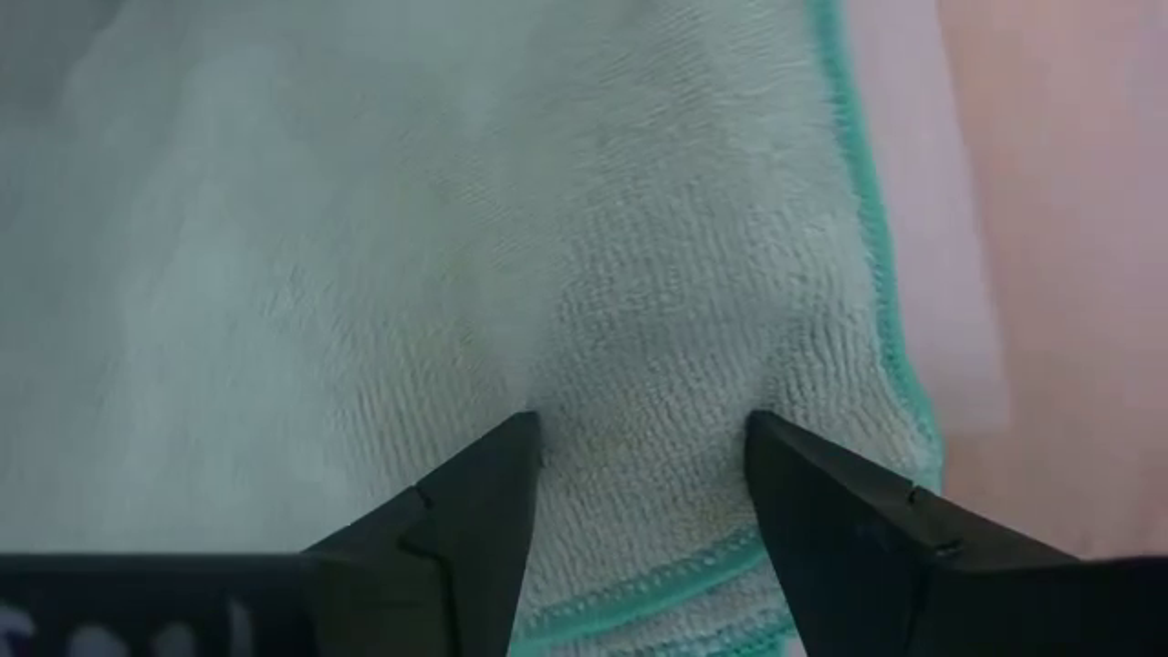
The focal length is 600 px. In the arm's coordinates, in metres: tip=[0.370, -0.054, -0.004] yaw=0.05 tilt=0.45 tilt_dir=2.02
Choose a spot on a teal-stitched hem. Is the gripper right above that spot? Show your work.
Teal-stitched hem: at (876, 274)
Spot straight below the gripper: (645, 431)
Gap right in the picture ≈ 0.043 m
Gap up in the picture ≈ 0.030 m
Picture right, in the arm's axes = (cos(yaw), sin(yaw)) = (cos(0.05), sin(0.05)) = (0.999, 0.050)
Picture up, in the arm's axes = (-sin(yaw), cos(yaw)) = (-0.050, 0.999)
Move = gap right × picture right + gap up × picture up = 0.043 × (0.999, 0.050) + 0.030 × (-0.050, 0.999) = (0.041, 0.032) m
Goal = tip + move = (0.370, -0.054) + (0.041, 0.032) = (0.411, -0.022) m
Distance to move = √(0.041² + 0.032²) = 0.052 m
Lined up (within 0.02 m)? 0.052 ≥ 0.02, so no
